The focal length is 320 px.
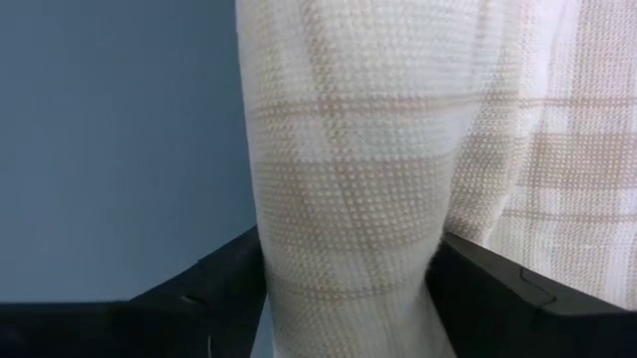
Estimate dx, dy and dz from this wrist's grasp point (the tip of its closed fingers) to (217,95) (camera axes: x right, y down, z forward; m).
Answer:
(-0.048, -0.049, 0.008)

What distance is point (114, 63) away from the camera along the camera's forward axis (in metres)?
0.117

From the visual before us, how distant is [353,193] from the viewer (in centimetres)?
7.3

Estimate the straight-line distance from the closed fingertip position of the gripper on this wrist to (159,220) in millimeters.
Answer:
76

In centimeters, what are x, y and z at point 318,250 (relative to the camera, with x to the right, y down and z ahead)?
(0.0, 1.6, 7.7)

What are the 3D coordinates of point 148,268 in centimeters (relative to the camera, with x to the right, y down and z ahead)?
(-7.0, 3.6, 13.1)

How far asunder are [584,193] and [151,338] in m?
0.127

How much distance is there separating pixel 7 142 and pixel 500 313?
175mm

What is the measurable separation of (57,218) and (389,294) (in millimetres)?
133

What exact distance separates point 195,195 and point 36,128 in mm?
66

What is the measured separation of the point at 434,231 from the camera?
83mm

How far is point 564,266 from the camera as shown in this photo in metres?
0.109

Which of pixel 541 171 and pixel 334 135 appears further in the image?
pixel 541 171

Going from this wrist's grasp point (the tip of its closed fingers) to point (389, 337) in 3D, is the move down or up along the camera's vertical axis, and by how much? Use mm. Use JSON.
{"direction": "down", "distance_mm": 22}

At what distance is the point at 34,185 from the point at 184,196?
0.062 metres

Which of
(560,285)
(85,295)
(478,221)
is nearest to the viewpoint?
(560,285)

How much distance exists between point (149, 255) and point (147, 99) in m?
0.061

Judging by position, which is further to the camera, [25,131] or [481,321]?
[25,131]

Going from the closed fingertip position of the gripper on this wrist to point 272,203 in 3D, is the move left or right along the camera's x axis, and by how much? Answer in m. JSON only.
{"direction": "left", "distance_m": 0.022}

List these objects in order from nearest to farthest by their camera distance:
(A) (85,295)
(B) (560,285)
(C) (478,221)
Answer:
1. (B) (560,285)
2. (C) (478,221)
3. (A) (85,295)

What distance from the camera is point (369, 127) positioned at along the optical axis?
0.233ft

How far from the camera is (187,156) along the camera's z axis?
4.78 inches

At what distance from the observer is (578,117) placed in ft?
0.335

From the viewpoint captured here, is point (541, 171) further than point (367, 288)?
Yes

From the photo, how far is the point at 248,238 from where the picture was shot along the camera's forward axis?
0.295 feet

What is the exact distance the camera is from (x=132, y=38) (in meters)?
0.115

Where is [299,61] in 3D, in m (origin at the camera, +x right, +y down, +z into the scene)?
(-0.004, -0.025, 0.069)
